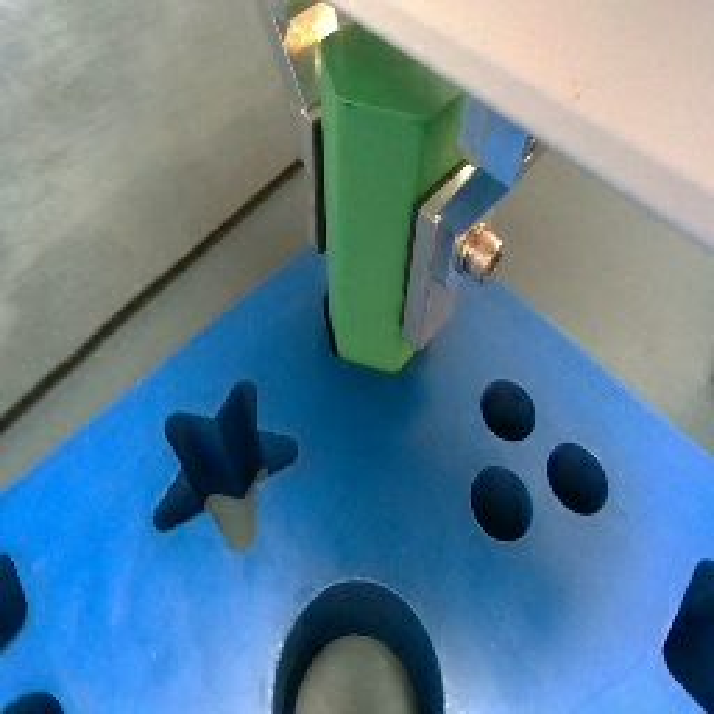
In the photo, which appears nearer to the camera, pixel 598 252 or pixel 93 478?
pixel 93 478

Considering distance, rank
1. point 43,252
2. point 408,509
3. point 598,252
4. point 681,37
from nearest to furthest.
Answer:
1. point 681,37
2. point 408,509
3. point 43,252
4. point 598,252

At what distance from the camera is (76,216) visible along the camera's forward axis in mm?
217

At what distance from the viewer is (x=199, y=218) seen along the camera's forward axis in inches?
9.98

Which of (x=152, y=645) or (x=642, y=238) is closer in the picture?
(x=152, y=645)

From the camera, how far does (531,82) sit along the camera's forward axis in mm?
64

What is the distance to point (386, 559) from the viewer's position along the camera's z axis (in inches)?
5.14

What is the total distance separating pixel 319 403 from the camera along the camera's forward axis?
0.514 feet

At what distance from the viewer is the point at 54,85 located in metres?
0.211

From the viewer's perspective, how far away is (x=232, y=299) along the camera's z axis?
0.238 m

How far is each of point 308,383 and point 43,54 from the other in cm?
18.2

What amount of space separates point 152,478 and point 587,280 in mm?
233

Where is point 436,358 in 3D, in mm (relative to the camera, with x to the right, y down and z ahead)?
(34, -1, 168)

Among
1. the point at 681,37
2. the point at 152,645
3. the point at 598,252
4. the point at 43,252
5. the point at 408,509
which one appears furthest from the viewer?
the point at 598,252

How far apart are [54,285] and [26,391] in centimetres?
4.0

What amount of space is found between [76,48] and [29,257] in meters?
0.082

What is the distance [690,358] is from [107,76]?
1.042 ft

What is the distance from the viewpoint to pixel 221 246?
25.9 centimetres

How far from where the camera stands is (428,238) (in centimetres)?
11.7

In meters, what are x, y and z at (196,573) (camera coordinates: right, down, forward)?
(-0.045, 0.047, 0.129)

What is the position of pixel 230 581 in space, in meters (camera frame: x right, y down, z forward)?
(-0.035, 0.049, 0.128)

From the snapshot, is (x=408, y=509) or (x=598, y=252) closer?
(x=408, y=509)

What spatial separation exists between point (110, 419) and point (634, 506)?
17.6cm
